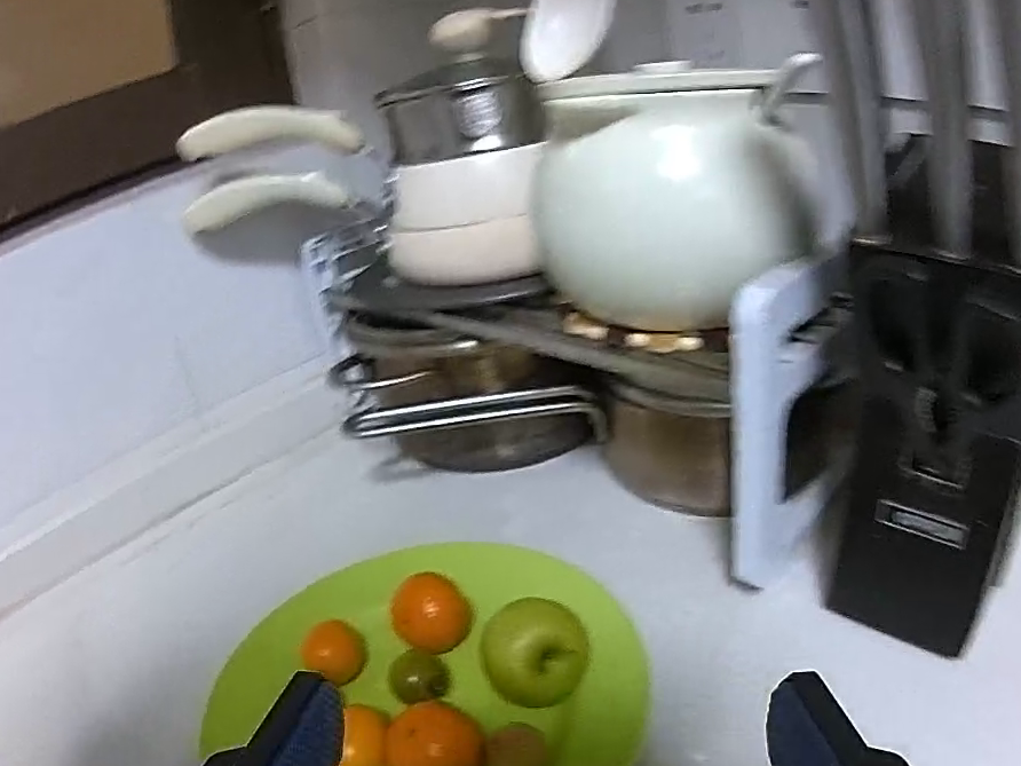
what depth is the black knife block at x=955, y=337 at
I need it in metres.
Approximately 0.220 m
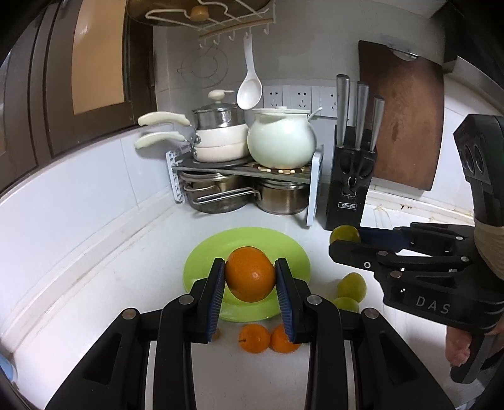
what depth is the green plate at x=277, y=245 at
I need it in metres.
Approximately 0.380 m
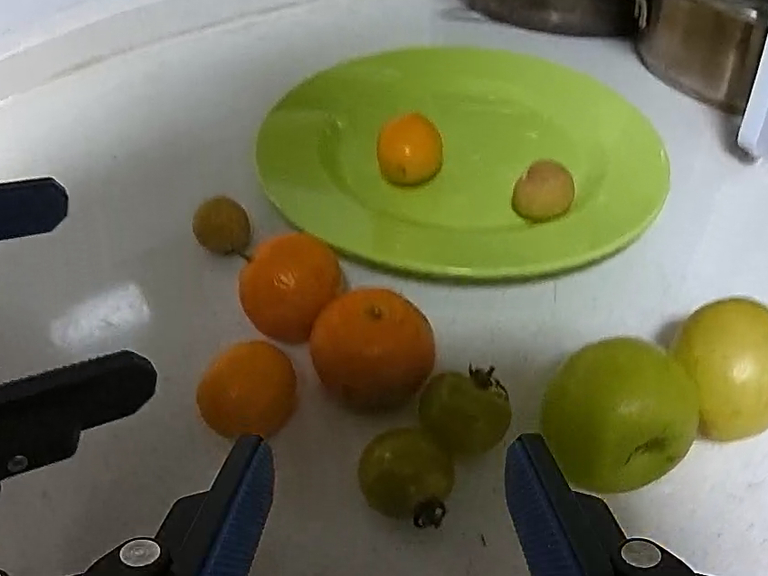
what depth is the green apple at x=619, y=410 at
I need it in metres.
Approximately 0.143 m
